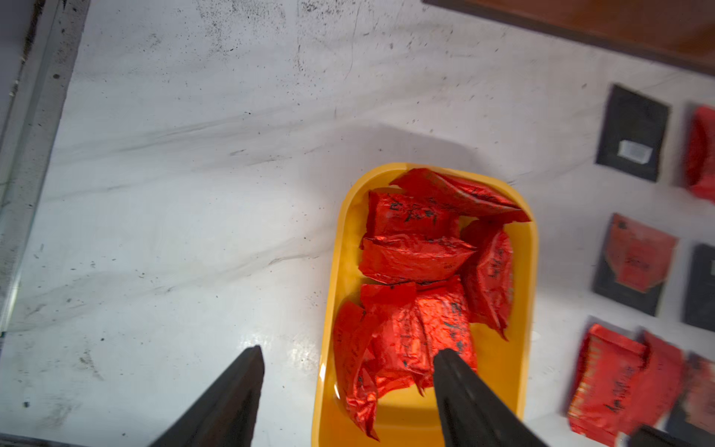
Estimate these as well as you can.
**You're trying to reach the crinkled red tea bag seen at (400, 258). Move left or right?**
right

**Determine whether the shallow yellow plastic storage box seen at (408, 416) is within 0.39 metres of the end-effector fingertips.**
yes

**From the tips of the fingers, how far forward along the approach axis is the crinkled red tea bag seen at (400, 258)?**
~111 millimetres

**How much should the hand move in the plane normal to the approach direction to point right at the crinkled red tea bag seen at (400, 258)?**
right by 41 millimetres; down by 33 millimetres

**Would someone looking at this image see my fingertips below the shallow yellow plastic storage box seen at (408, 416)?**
no

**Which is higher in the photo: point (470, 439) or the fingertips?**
the fingertips

